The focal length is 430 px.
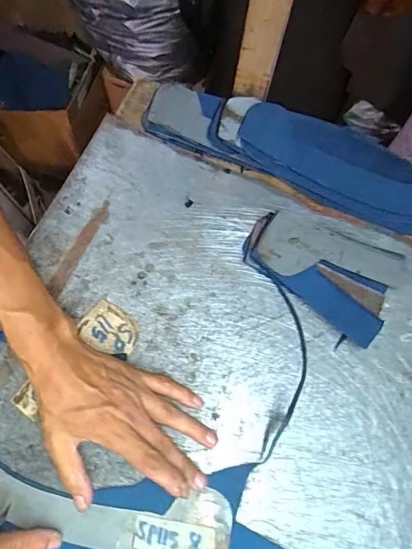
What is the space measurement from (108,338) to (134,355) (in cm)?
3.1

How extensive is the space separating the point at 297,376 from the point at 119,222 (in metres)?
0.236

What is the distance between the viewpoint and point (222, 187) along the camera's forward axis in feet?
1.553

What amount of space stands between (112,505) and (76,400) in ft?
0.322

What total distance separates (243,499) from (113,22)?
120.0 centimetres

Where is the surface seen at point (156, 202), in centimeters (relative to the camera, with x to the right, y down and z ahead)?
(-5.6, -7.8, 46.6)

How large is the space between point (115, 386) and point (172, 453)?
0.074 meters

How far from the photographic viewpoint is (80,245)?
43.8 cm

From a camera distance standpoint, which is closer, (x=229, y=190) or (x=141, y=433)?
(x=141, y=433)

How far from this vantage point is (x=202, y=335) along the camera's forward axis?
42.1cm

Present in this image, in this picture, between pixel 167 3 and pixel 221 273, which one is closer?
pixel 221 273

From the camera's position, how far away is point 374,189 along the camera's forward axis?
46.5cm

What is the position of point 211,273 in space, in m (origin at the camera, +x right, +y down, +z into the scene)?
(0.004, -0.001, 0.445)

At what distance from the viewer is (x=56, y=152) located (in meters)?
1.314

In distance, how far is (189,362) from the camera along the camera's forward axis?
0.412 meters

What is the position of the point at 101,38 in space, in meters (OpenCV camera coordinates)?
(-0.306, -0.688, 1.211)

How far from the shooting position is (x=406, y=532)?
0.382m

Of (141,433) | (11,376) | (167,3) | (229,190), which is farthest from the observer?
(167,3)

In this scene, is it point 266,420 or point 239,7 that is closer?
point 266,420

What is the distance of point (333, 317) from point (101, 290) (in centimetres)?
22.8

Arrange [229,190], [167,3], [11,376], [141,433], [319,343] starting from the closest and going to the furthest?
[141,433]
[11,376]
[319,343]
[229,190]
[167,3]

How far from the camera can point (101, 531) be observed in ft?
1.155

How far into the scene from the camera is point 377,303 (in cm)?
44.1
